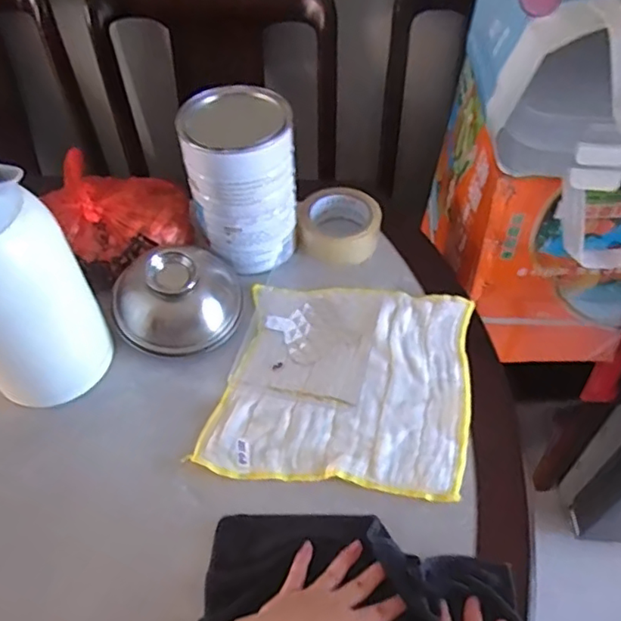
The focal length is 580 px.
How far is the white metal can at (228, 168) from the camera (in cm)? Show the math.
Edge pixels: (231, 85), (241, 274)
Real span ≈ 23.0 cm
Span in pixels = √((241 - 231)² + (274 - 85)²) = 189 px
Distance = focal length × real span / span in pixels = 580 × 23.0 / 189 = 70.6 cm
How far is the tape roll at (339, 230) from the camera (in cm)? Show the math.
Edge pixels: (297, 225), (381, 225)
Real span ≈ 11.1 cm
Span in pixels = 381 - 297 = 84 px
Distance = focal length × real span / span in pixels = 580 × 11.1 / 84 = 76.6 cm
